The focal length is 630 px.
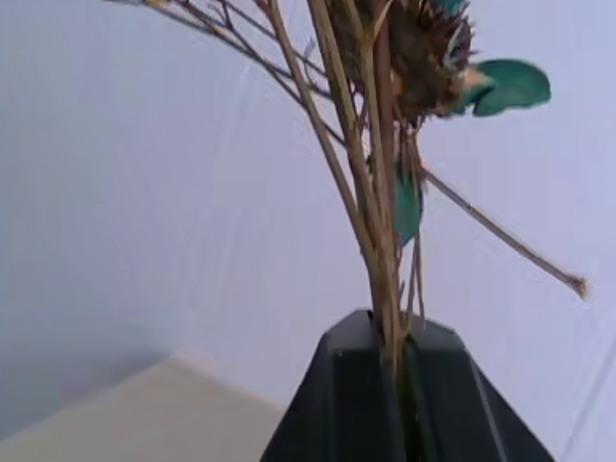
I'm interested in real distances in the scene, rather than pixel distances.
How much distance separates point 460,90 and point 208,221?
0.53 metres

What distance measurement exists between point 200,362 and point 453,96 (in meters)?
0.56

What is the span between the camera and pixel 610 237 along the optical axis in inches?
19.68

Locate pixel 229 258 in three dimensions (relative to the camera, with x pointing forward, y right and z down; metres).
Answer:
(0.606, -0.075, 0.027)

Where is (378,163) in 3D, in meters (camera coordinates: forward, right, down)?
(0.093, 0.010, -0.010)

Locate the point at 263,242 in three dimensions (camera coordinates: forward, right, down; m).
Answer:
(0.593, -0.042, 0.011)

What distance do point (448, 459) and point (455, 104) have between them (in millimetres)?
57

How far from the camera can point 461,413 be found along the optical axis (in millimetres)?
68

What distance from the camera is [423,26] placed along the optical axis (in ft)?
0.33

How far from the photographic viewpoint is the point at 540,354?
523 millimetres

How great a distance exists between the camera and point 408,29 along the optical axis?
0.325 feet

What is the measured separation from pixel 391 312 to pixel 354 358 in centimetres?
1.0

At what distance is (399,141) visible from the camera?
3.80 inches

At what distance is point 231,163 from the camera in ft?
1.96

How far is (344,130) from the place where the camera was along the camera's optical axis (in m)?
0.10

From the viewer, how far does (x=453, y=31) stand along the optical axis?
0.327 feet
